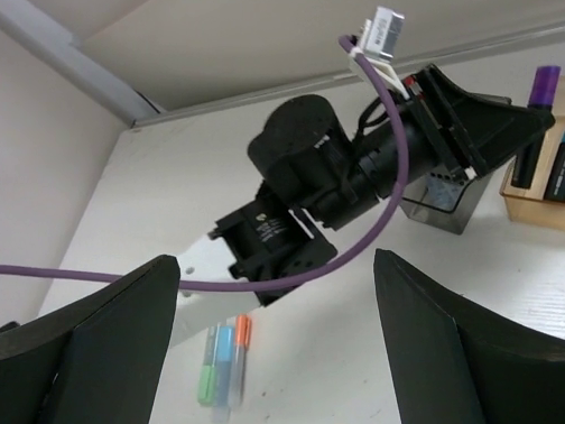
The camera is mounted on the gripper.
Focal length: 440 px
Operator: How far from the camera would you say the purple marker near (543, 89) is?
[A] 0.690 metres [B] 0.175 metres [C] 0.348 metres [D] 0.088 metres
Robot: C
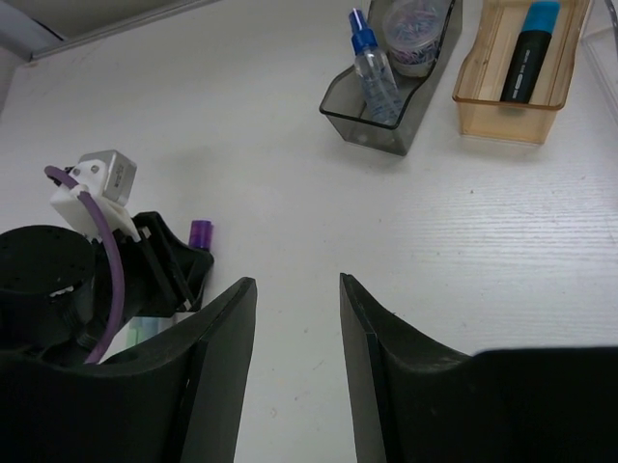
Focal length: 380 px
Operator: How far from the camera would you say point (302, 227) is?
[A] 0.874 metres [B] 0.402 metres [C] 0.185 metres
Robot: B
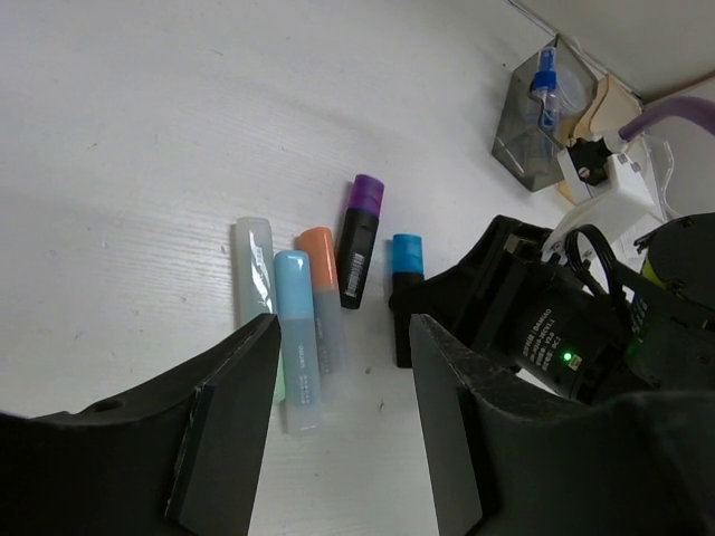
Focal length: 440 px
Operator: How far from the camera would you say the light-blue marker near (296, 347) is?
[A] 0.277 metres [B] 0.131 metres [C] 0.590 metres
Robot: A
